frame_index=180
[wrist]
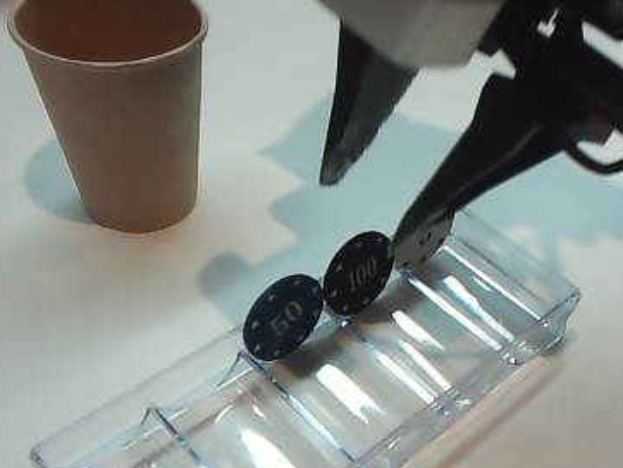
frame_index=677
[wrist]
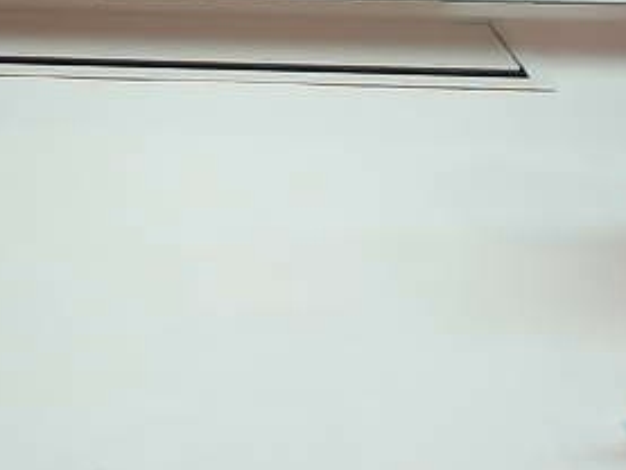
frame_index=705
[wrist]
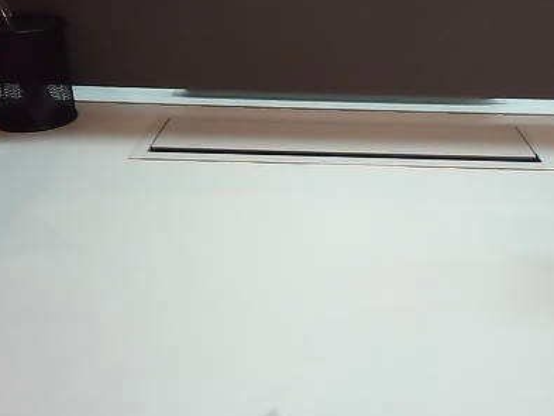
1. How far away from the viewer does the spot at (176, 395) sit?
12.8 inches
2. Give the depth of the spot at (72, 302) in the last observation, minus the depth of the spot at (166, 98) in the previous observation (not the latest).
-5.9 inches
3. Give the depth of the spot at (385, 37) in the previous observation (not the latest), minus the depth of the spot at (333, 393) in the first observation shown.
13.8 inches
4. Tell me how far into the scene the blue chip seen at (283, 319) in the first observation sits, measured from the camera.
11.8 inches
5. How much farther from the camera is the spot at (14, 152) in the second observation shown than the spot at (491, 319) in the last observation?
4.3 inches
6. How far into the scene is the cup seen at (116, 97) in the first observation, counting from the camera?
12.0 inches
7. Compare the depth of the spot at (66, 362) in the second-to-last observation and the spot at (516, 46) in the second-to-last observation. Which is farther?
The spot at (516, 46) in the second-to-last observation
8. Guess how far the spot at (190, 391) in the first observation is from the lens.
11.8 inches
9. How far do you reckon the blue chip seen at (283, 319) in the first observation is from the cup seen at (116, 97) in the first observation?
4.1 inches
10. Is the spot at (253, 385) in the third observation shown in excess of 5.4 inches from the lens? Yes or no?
Yes
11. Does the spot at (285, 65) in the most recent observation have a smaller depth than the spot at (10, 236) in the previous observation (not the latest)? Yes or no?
No
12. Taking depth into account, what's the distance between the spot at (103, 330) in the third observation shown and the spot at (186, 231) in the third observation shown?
4.5 inches
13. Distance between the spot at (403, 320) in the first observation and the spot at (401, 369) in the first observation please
1.0 inches
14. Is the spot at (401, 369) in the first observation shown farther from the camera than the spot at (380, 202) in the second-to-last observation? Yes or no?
No
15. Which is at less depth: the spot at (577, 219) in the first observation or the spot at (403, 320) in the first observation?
The spot at (403, 320) in the first observation
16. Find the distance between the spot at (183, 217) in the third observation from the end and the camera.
14.7 inches
